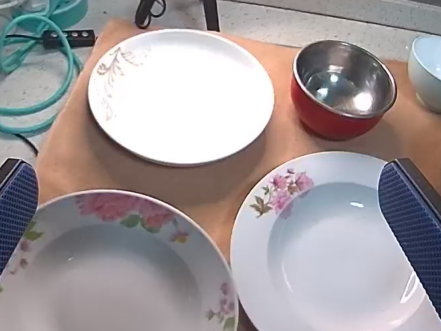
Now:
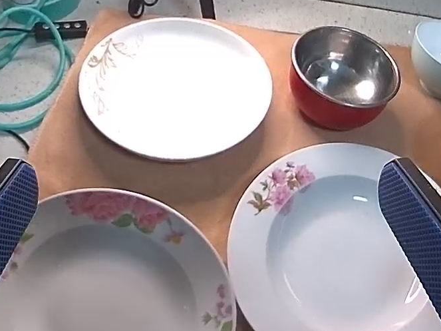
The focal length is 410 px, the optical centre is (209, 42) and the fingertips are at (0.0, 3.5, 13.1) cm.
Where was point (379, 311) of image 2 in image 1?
[376, 310]
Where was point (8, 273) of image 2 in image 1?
[16, 269]
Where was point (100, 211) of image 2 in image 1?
[108, 211]
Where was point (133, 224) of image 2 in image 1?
[140, 224]
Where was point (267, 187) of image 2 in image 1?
[268, 192]
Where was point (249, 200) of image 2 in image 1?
[251, 203]
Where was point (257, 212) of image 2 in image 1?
[259, 215]
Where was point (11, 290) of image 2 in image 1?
[20, 285]
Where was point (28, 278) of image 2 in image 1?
[38, 274]
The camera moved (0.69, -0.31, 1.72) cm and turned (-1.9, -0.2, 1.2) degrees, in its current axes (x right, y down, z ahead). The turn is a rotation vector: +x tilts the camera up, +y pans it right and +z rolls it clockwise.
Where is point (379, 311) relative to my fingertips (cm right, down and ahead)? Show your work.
In image 1: (376, 310)
Lens distortion: significant, but it mostly cancels in the depth
Without the rotation = (376, 310) rotated by (1.9, 0.2, -1.2) degrees = (380, 288)
Shift in y = 288 − 311 = -23 px
Pixels from centre = 288 − 42 = 246 px
Depth = (focal length × move down − pixels from centre × move ahead) / shift = (410 × (-0.31) − 246 × 1.72) / (-23) = (-127.1 − 423.12) / (-23) = -550.22 / (-23) = 23.9 cm
Right of the camera ≈ 12.8 cm
Down from the camera ≈ 20.2 cm
From the fingertips = (right, down, depth) − fingertips = (12.8, 20.2, 23.9) − (0.0, 3.5, 13.1) = (12.8, 16.7, 10.8) cm
Between the fingers? no
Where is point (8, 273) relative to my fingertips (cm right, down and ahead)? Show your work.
In image 1: (16, 269)
Lens distortion: too large to triangulate
Depth by eye ≈ 23.0 cm
Right of the camera ≈ -14.2 cm
Down from the camera ≈ 16.3 cm
From the fingertips = (right, down, depth) − fingertips = (-14.2, 16.3, 23.0) − (0.0, 3.5, 13.1) = (-14.2, 12.8, 9.9) cm
Between the fingers? no
